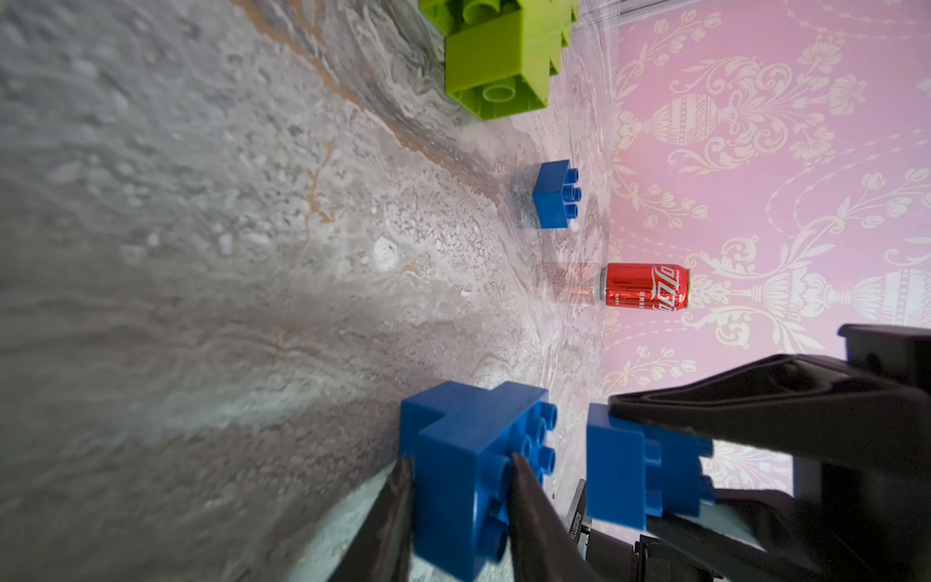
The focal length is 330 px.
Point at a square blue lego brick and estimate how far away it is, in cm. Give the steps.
Location: (645, 465)
Edge pixels: (587, 467), (700, 467)
Size in the image = 700 - 587 = 113 px
True size: about 4.2 cm
Distance = focal length * true size / size in the image = 330 * 4.2 / 113 = 12.3 cm
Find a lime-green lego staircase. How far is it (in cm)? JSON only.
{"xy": [505, 37], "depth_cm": 11.2}
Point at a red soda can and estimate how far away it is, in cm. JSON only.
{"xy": [641, 285], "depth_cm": 48.1}
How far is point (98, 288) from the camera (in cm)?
5.0
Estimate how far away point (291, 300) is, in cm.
7.7
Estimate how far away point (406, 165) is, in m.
0.110
